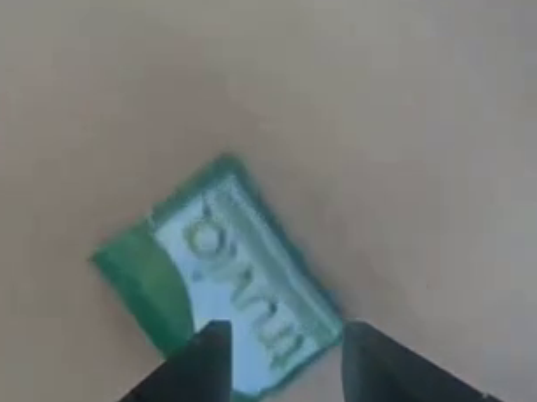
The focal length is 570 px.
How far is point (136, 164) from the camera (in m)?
0.126
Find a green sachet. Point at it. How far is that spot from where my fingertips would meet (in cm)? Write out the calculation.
Where the fingertips would meet: at (283, 363), depth ≈ 10.9 cm
Green sachet: at (204, 265), depth ≈ 13.0 cm
Forward = object depth - fingertip depth = 13.0 - 10.9 = 2.1 cm
Right of the fingertips ≈ -1.6 cm
Down from the fingertips ≈ -1.9 cm
Total distance = sqrt(forward^2 + right^2 + down^2) = sqrt(2.1^2 + (-1.6)^2 + (-1.9)^2) = 3.3 cm
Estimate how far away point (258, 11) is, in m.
0.122
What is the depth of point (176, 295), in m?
0.131
